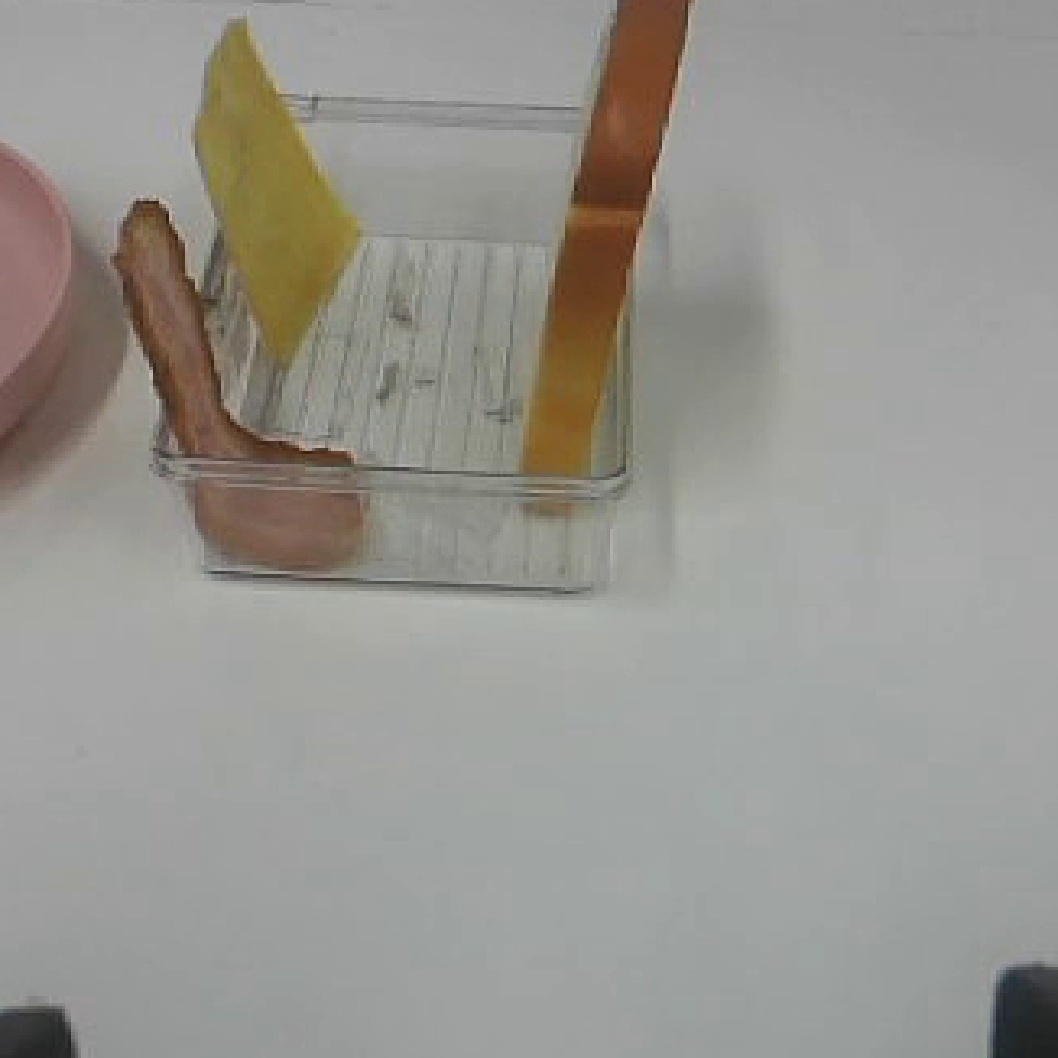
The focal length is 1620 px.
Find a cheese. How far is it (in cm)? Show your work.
Pixel: (287, 219)
Edges: (219, 44), (320, 308)
Span in the image = sqrt((320 - 219)^2 + (308 - 44)^2) = 283 px
Actual span ≈ 8.9 cm
Depth = focal length * actual span / span in the image = 1620 * 8.9 / 283 = 50.9 cm
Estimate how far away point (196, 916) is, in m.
0.405
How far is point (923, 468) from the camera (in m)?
0.511
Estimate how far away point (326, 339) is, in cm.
55.1
